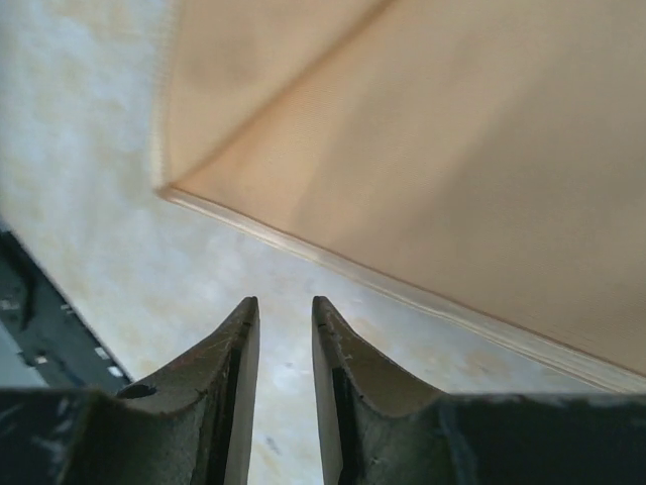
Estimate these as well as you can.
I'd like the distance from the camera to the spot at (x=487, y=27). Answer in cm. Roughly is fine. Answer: 12 centimetres.
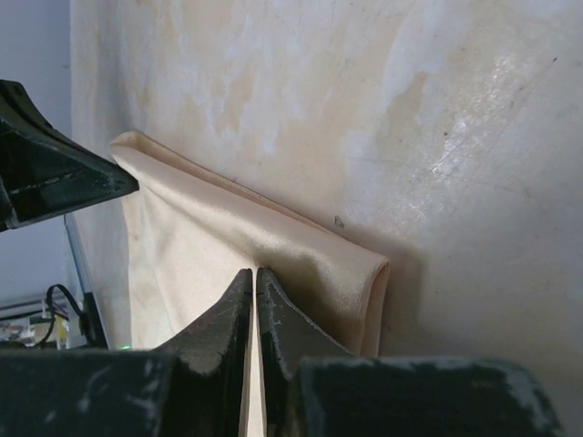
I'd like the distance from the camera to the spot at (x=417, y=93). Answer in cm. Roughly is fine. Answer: 9 centimetres.
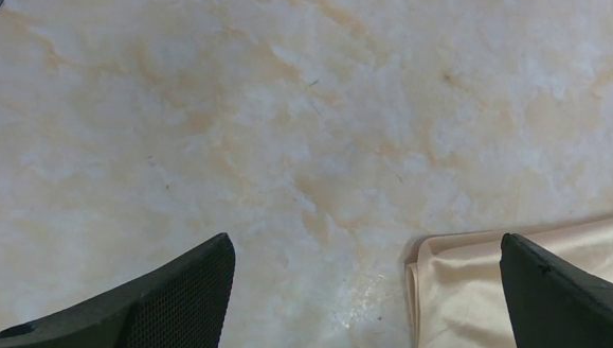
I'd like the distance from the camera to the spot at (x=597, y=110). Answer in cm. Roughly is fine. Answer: 36 centimetres.
